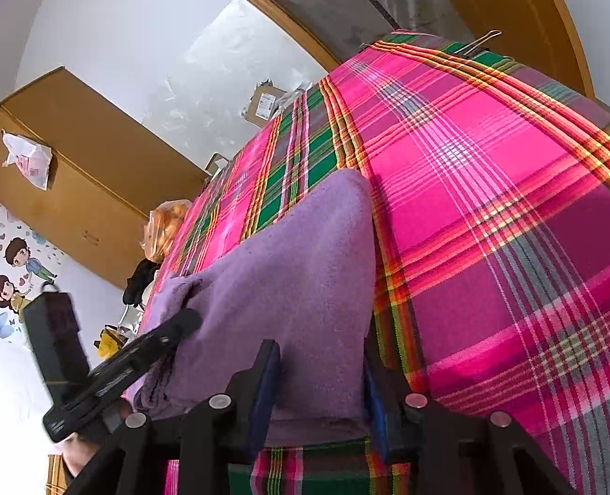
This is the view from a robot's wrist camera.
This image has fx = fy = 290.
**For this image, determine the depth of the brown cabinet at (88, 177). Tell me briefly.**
The camera is 41.2 inches from the brown cabinet at (88, 177).

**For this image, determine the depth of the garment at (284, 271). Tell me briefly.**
The camera is 7.1 inches from the garment at (284, 271).

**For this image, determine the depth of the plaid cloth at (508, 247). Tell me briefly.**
The camera is 3.9 inches from the plaid cloth at (508, 247).

